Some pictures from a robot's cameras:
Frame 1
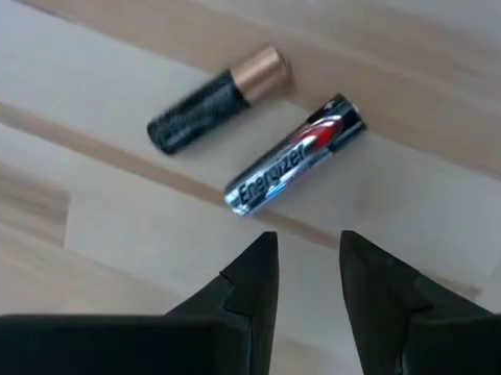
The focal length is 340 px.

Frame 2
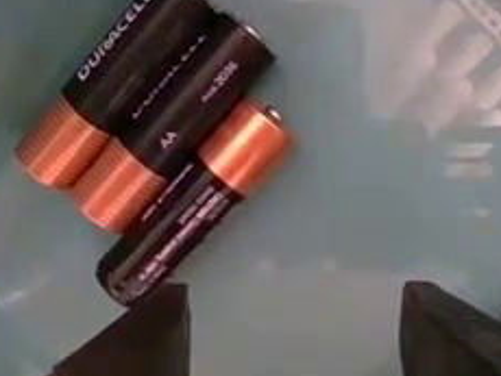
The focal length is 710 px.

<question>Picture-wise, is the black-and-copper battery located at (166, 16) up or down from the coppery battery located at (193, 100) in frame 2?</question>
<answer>Up.</answer>
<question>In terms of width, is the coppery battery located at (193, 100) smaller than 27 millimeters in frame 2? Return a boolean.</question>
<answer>True</answer>
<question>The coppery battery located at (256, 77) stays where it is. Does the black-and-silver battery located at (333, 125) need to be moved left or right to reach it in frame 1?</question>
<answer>Left.</answer>
